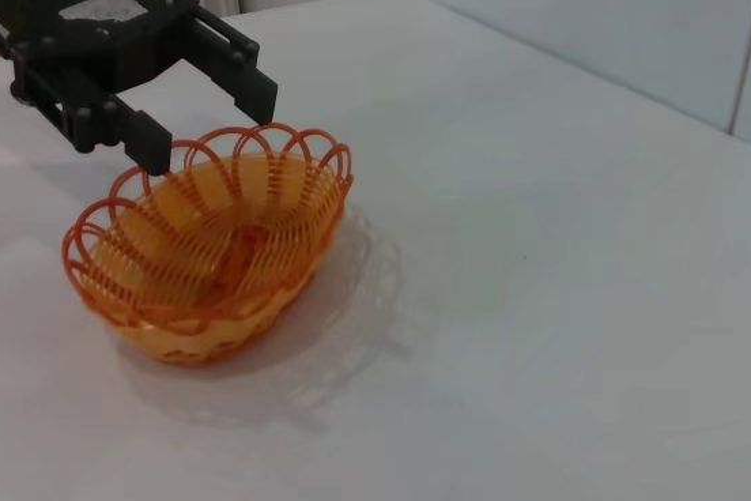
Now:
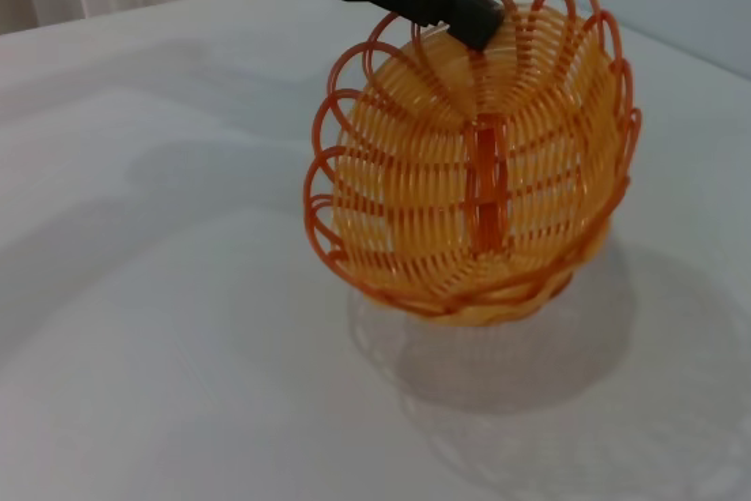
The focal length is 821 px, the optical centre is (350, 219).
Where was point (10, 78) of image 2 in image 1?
out of view
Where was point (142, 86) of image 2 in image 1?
hidden
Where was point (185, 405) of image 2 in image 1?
[146, 424]
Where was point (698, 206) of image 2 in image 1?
[635, 233]
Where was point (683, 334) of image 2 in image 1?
[619, 352]
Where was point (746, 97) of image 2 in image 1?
[682, 131]
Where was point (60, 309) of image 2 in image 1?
[23, 333]
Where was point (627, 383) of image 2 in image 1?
[567, 398]
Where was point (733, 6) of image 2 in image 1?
[670, 45]
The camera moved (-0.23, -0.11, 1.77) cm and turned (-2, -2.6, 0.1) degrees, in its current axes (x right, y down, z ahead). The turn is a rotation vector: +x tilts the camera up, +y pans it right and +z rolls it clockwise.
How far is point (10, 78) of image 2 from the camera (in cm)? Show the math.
Same point in image 1: out of view, so can't triangulate
Depth ~ 62.1 cm
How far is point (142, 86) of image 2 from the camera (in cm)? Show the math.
Same point in image 1: hidden, so can't triangulate
Depth ~ 59.1 cm
